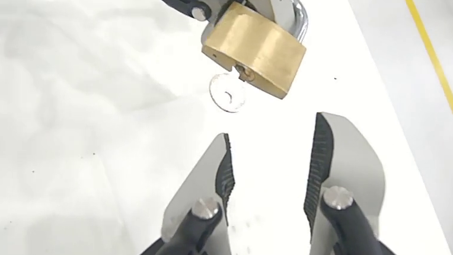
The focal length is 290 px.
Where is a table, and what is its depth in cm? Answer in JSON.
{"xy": [23, 86], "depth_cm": 25.4}
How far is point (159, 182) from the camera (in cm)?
28.8
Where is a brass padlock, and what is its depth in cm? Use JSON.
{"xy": [254, 49], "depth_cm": 13.2}
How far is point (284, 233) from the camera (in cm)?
33.7
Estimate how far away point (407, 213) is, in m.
0.438
